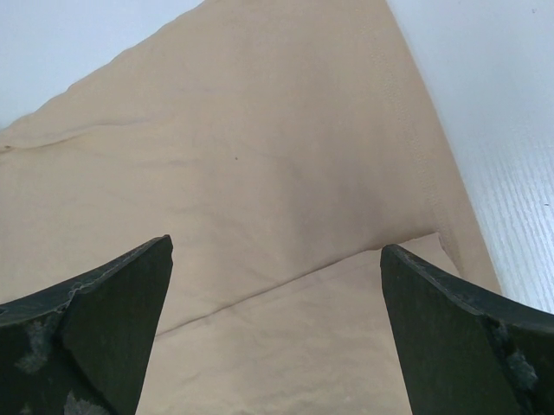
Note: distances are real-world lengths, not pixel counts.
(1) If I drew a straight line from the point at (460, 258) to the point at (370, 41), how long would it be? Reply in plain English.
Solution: Roughly 15.9 cm.
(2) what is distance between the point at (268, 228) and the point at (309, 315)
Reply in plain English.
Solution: I get 7.0 cm.
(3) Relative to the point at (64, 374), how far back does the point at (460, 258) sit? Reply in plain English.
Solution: About 15.7 cm further away.
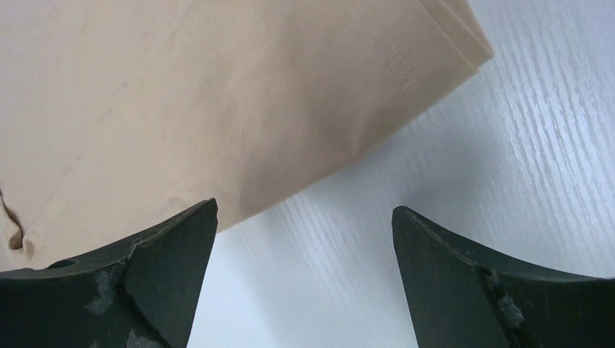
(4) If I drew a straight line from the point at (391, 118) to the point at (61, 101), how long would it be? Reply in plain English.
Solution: Roughly 25.4 cm.
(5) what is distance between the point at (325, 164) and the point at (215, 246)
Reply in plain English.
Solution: I get 9.9 cm.
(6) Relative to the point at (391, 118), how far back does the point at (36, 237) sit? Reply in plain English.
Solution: About 15.4 cm further away.
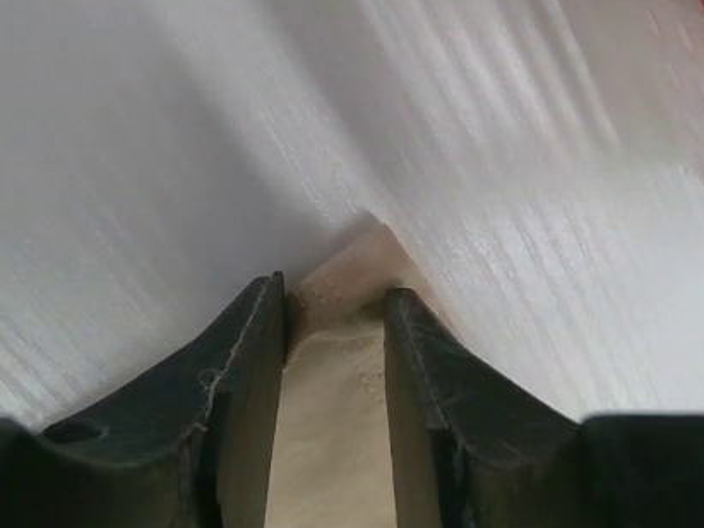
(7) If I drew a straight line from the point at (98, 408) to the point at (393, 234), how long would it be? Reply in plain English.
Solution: Roughly 8.5 cm.
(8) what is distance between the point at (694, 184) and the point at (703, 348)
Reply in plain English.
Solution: I get 4.4 cm.
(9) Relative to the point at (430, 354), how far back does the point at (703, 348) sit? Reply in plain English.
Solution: About 8.3 cm further away.
